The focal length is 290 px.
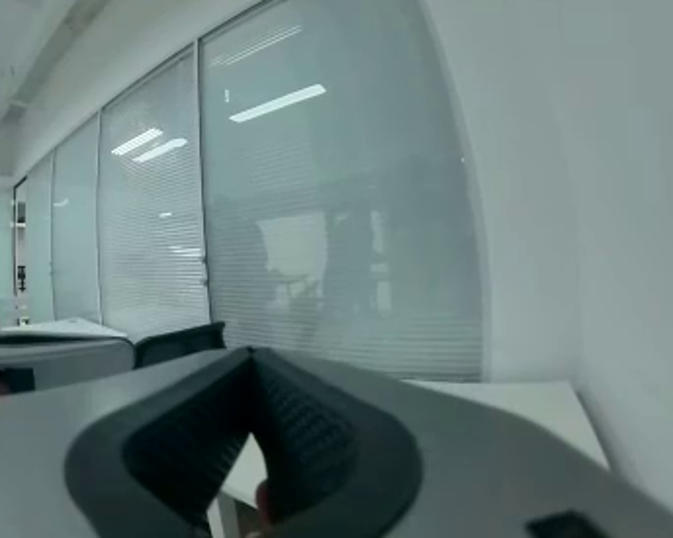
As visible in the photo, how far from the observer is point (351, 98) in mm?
944

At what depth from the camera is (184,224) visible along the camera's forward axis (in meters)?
1.271

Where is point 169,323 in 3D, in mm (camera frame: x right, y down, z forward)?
(-834, 317, 1371)

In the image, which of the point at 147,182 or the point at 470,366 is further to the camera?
the point at 147,182

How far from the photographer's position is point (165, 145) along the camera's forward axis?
1.281 m

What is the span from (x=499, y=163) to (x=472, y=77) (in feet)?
0.928

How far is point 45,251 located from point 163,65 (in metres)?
2.255

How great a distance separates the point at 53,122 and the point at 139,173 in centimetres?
204.6

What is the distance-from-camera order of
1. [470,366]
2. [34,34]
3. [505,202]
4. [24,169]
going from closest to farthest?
[505,202], [470,366], [34,34], [24,169]

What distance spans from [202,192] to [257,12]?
928 millimetres

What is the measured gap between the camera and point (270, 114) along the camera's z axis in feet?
3.466

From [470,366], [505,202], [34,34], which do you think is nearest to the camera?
[505,202]

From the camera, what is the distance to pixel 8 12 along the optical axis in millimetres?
936

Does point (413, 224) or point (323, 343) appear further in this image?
point (323, 343)

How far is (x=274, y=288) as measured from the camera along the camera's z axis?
113.3 centimetres

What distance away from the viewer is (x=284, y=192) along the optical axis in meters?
1.075

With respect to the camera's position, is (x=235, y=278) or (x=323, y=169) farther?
(x=235, y=278)

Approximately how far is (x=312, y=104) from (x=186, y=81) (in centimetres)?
80.3

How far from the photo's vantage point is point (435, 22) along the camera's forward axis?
0.798 metres

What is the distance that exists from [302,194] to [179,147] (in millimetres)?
766

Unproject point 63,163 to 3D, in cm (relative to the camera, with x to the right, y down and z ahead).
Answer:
(-242.3, -85.1, 178.4)

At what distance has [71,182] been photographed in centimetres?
172.3

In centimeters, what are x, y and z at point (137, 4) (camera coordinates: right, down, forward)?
(-141.0, -197.1, 129.1)
